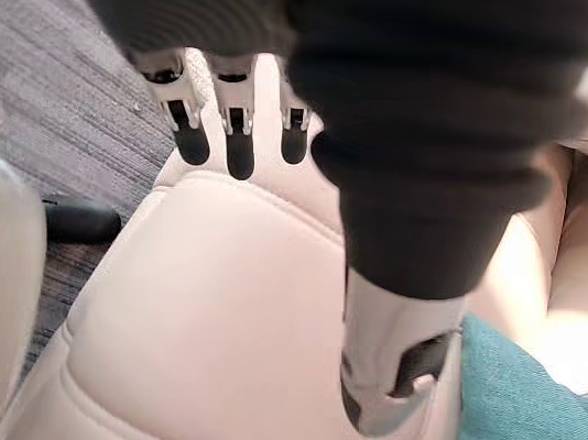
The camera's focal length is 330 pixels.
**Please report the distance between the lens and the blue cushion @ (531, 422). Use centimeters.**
29.1 centimeters

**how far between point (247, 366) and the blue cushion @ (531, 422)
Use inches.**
10.7 inches

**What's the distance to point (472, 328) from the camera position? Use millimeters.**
360 millimeters

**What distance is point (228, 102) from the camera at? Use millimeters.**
148 millimeters

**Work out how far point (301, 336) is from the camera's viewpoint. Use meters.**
0.234 meters

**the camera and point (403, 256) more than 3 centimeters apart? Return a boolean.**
True

